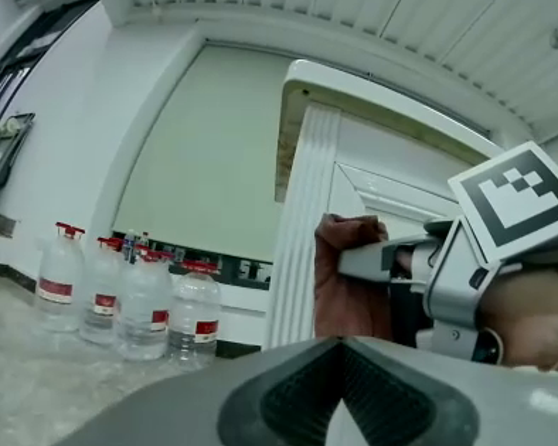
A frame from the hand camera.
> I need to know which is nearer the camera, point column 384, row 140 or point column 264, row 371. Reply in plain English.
Pretty sure it's point column 264, row 371.
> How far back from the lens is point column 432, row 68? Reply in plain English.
1.58 m or so.
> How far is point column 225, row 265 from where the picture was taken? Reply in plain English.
It's about 1.46 m away.
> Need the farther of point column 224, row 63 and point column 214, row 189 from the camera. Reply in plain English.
Point column 224, row 63, I'd say.
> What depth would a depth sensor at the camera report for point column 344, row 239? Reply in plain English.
0.18 m.
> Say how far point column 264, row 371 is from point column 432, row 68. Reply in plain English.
Looks like 2.74 m.
